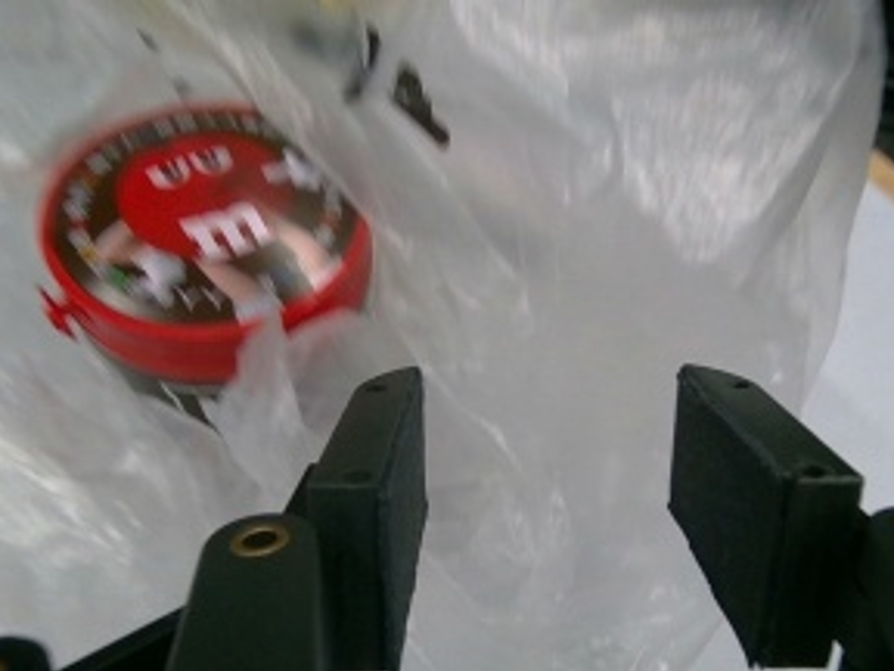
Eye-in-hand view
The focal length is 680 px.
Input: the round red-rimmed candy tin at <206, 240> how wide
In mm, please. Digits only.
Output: 59
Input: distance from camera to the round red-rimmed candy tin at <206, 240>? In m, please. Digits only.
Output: 0.129
